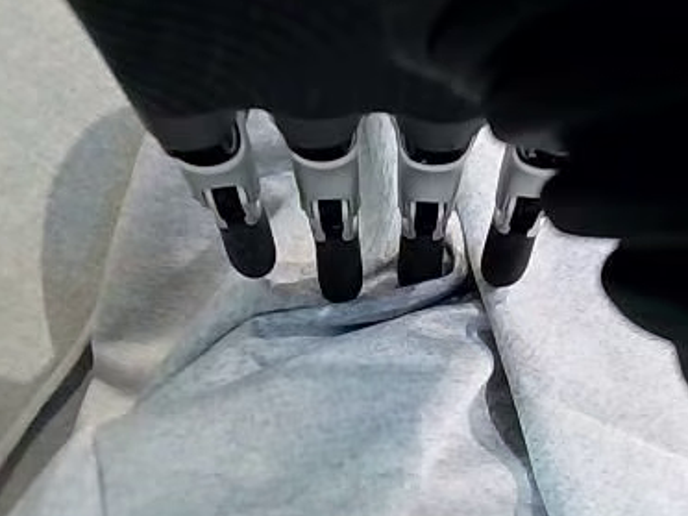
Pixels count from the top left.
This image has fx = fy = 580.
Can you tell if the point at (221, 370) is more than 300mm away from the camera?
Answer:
No.
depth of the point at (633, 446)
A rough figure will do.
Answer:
150mm.
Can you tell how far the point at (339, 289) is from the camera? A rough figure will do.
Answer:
161mm.
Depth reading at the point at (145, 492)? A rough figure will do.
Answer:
136mm.
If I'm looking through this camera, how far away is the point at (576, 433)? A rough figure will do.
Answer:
150mm.
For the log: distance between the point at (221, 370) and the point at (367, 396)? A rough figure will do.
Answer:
40mm.
